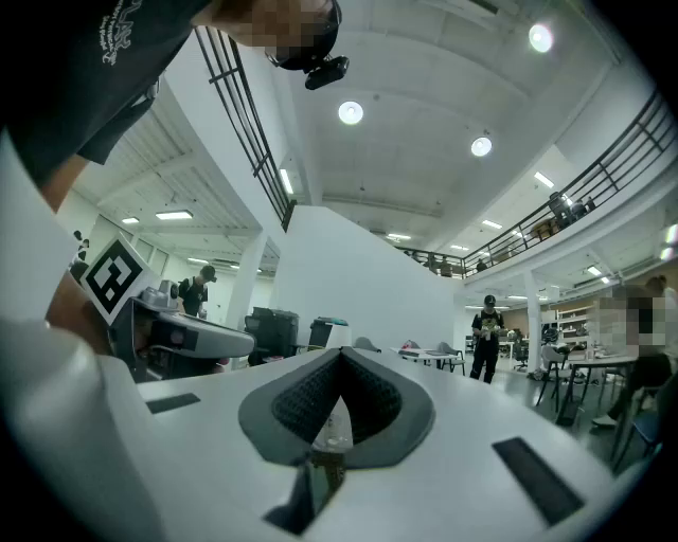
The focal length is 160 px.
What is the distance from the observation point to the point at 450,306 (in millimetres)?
3125

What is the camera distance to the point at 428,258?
16.922ft

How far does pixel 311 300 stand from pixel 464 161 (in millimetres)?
5938

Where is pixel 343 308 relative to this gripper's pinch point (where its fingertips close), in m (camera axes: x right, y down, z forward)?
(0.065, 0.699, 2.904)

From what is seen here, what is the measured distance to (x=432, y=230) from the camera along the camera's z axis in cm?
701.0

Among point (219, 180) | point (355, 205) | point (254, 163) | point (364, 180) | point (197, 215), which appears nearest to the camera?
point (219, 180)

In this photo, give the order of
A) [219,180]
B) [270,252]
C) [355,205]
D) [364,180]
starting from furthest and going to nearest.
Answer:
[355,205] → [364,180] → [270,252] → [219,180]

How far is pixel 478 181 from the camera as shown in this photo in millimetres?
3840

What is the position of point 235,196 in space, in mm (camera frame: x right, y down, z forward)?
(-1346, -939, 1729)

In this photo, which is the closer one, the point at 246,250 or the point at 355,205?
the point at 246,250

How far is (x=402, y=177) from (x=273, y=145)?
4269 millimetres

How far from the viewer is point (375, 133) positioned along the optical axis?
367.4cm

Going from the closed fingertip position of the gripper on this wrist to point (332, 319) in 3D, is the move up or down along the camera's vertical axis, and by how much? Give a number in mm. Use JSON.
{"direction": "down", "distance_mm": 668}

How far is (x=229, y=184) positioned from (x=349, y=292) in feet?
8.540

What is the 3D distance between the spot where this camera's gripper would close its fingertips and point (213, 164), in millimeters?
2069

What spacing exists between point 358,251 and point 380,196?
3.868 meters

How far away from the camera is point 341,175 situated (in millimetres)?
5297

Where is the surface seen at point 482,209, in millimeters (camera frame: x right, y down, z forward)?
(4623, -1974, 4013)

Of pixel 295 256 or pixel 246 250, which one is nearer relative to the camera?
pixel 246 250

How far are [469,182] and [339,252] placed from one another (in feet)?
17.207

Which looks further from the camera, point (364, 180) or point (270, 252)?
point (364, 180)

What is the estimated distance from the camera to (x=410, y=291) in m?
3.167

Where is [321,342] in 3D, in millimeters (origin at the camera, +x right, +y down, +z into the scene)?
(-270, 1028, 2123)

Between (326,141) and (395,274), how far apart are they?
439.7 centimetres

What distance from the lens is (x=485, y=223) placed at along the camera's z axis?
520.9 centimetres

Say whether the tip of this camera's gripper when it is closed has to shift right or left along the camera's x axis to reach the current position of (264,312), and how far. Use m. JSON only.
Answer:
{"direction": "left", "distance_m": 1.030}

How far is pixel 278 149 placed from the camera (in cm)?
282.0
